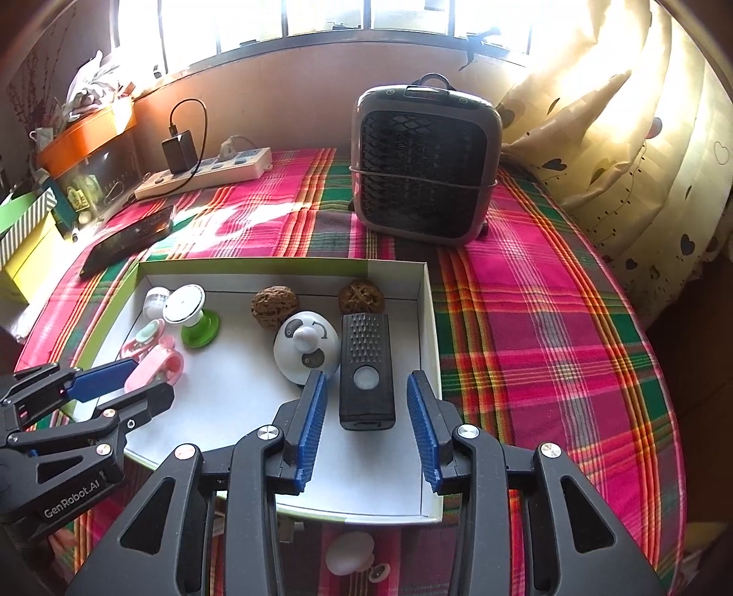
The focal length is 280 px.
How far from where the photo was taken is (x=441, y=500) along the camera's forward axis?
8.8cm

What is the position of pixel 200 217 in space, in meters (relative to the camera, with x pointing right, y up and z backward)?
(-0.197, 0.107, -0.286)

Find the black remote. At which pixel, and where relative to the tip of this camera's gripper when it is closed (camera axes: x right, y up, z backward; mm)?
(367, 374), offset (0, 3, -10)

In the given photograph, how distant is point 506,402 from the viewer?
14.9 cm

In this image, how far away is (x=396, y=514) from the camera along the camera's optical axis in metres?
0.11

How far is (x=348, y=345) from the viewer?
151mm

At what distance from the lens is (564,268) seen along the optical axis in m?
0.23

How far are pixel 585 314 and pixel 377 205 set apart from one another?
8.09 inches

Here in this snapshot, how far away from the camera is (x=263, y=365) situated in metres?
0.17

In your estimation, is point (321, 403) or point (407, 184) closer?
point (321, 403)

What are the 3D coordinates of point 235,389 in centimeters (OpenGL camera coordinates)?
(-7.9, -5.0, -15.5)

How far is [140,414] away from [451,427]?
0.470 ft

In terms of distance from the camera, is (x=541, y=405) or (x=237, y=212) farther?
(x=237, y=212)

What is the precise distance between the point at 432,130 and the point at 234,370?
20.9 cm

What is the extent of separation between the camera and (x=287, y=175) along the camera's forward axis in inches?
13.82

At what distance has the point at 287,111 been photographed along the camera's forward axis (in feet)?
1.31

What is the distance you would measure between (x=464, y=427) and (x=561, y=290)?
0.671 ft

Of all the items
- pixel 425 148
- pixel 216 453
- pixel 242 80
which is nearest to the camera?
pixel 216 453
